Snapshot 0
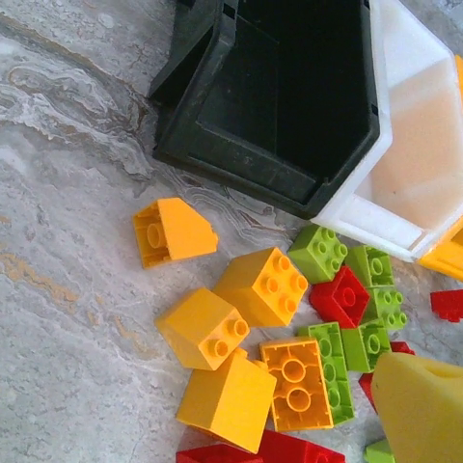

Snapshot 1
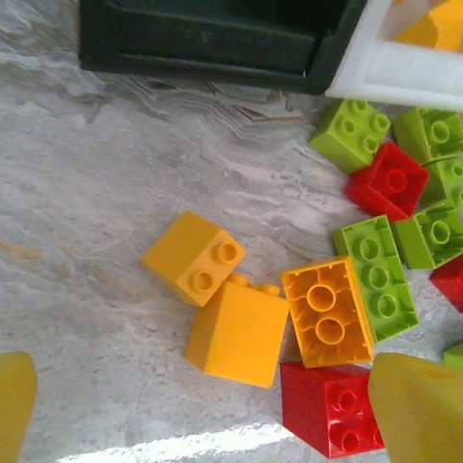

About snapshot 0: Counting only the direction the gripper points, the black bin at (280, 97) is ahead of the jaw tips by 25.2 cm.
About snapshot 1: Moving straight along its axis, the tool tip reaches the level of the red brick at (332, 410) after 4.2 cm.
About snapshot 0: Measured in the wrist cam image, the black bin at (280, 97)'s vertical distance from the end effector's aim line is 3.9 cm up.
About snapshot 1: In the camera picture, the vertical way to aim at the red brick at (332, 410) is down.
